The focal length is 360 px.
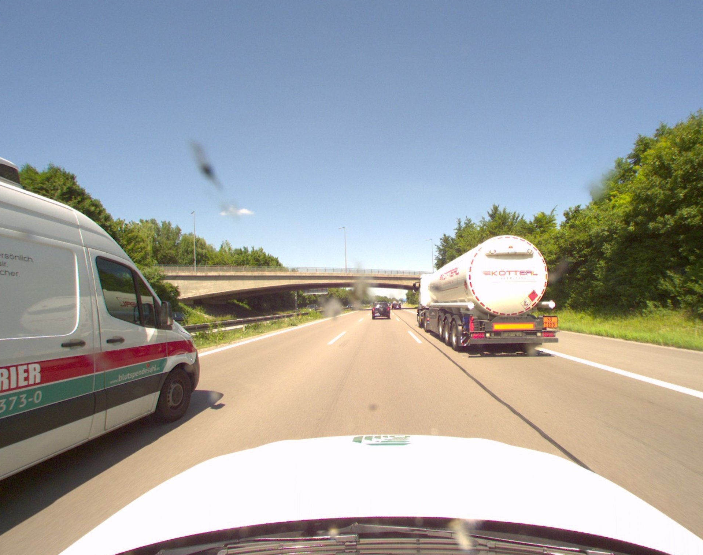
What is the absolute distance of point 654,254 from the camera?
1701 cm

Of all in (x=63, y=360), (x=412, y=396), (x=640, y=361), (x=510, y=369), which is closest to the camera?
(x=63, y=360)

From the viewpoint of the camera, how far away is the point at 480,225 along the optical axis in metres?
47.4

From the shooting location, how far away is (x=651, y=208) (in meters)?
16.0

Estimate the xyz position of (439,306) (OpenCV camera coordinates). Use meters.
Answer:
(3.69, 1.20, 14.36)

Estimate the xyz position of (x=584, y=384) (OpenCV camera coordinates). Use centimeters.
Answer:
(423, 192, 601)

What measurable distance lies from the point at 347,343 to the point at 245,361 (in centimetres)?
467

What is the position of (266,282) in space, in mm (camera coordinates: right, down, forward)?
(-15470, 1083, 67116)

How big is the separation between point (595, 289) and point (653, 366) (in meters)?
16.4

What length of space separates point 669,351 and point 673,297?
9363 mm

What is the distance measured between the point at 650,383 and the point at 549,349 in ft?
12.9

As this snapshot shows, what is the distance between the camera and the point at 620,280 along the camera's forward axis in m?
19.3

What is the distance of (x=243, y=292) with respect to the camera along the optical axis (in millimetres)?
74534

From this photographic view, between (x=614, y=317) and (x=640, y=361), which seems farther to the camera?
(x=614, y=317)

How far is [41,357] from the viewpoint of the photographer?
3.08m

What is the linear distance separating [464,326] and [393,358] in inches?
83.7

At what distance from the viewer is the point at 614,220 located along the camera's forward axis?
65.8ft

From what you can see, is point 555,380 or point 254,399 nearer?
point 254,399

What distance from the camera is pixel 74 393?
3296 mm

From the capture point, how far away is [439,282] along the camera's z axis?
556 inches

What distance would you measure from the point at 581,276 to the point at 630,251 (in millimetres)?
4627

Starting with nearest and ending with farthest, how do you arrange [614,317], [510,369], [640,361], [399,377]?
[399,377] < [510,369] < [640,361] < [614,317]

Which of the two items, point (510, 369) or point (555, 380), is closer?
point (555, 380)
